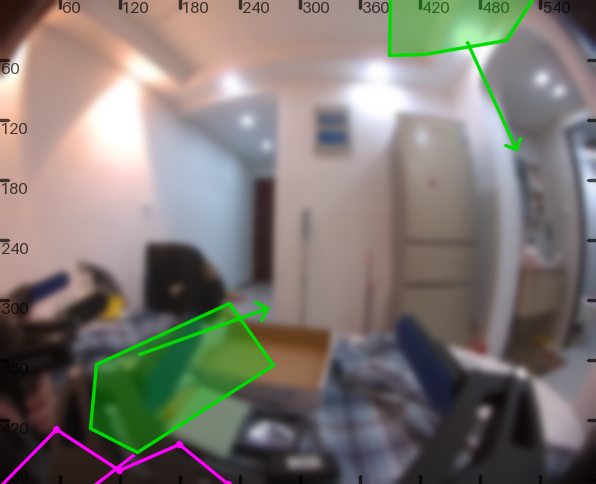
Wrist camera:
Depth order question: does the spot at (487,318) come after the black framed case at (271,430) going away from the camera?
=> yes
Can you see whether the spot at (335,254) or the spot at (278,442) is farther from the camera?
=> the spot at (335,254)
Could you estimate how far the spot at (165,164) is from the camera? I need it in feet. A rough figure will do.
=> around 7 ft
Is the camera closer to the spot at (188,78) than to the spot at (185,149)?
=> yes
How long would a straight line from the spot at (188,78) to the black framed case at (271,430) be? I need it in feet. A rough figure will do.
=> around 9 ft
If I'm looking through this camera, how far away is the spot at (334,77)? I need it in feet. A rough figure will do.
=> around 6 ft
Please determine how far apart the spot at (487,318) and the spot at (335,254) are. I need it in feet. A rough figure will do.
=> around 4 ft
